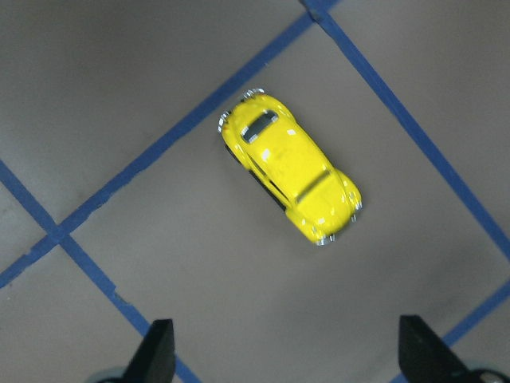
In the wrist camera image, pointing straight at the yellow beetle car requires the gripper to move up.
The forward offset of the yellow beetle car from the gripper's fingertips along the tool axis is 3.0 inches.
In the left-right direction, the yellow beetle car is displaced from the claw by 0.3 inches right.
